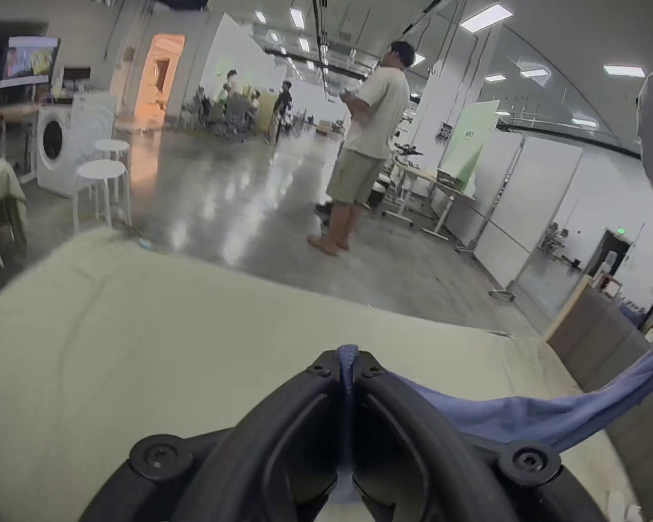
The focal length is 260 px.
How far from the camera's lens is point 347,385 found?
0.091 meters

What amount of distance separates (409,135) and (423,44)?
246.3 cm

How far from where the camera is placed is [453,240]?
3.477 metres

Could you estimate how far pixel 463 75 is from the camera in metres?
4.073

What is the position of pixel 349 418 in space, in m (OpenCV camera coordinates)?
(0.008, 0.061, 0.090)

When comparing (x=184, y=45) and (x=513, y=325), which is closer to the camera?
(x=513, y=325)

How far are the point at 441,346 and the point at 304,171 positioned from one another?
160.87 inches

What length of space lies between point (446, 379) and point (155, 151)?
414.8 centimetres

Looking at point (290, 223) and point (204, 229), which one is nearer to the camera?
point (204, 229)

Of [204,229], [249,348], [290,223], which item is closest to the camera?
[249,348]

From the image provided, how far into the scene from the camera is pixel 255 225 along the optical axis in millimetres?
2126

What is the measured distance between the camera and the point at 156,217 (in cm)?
173.2

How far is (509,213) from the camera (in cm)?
252.4

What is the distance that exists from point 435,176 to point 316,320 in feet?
10.741

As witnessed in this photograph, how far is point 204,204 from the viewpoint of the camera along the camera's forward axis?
216.7 cm

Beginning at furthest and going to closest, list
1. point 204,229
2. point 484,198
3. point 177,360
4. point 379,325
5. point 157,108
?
1. point 157,108
2. point 484,198
3. point 204,229
4. point 379,325
5. point 177,360

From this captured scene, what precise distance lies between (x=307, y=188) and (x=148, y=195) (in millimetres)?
2113

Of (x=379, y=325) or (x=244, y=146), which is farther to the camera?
(x=244, y=146)

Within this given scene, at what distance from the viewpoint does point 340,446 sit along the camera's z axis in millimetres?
88

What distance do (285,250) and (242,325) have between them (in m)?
1.353

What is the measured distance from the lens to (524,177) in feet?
7.619

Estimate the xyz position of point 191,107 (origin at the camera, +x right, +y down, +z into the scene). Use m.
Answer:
(-3.090, -3.334, 4.625)

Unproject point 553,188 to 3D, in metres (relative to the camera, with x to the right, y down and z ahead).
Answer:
(2.275, -0.695, 1.869)
